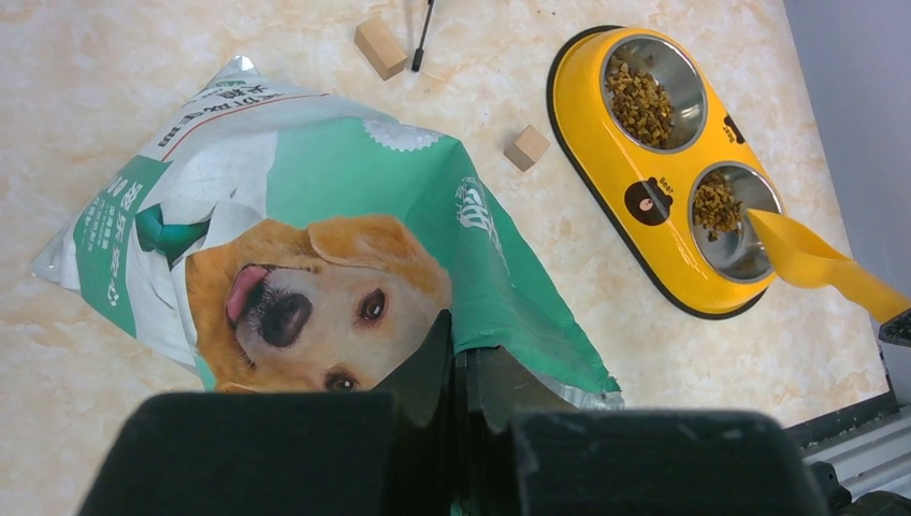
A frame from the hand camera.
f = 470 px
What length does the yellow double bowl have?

That's around 14.5 inches.

